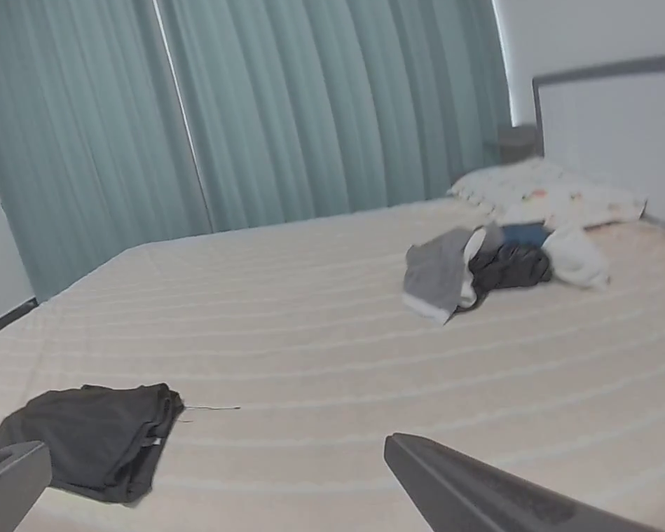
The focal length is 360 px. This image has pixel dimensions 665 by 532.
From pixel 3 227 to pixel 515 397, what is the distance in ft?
9.763

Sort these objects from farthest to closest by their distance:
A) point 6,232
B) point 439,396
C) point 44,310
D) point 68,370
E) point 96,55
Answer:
point 6,232 > point 96,55 > point 44,310 > point 68,370 > point 439,396

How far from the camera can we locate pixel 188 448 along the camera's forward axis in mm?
444

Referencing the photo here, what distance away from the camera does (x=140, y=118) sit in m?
1.777

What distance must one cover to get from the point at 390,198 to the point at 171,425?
170.0cm

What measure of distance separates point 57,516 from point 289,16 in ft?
6.762

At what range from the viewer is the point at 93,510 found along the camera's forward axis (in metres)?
0.334

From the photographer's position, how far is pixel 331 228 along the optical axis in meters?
1.436

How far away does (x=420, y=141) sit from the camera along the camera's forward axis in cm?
187.7

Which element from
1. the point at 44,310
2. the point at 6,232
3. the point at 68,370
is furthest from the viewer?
the point at 6,232

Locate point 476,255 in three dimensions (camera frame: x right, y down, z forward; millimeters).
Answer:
(297, -21, 763)

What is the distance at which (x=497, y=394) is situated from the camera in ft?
1.669

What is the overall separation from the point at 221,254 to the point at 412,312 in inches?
31.89

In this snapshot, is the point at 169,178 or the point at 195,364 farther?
the point at 169,178

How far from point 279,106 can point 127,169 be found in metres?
0.981

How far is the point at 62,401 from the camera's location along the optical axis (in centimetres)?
49.5

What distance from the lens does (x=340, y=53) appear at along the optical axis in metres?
1.704

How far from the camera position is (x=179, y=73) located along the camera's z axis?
1.705 m

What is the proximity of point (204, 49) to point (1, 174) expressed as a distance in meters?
1.763

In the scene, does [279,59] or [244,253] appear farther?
[279,59]

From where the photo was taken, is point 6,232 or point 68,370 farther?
point 6,232

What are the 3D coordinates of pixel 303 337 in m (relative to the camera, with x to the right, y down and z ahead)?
(-0.052, 0.139, 0.709)

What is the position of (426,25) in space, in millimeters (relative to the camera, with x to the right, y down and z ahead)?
(531, -1154, 1660)
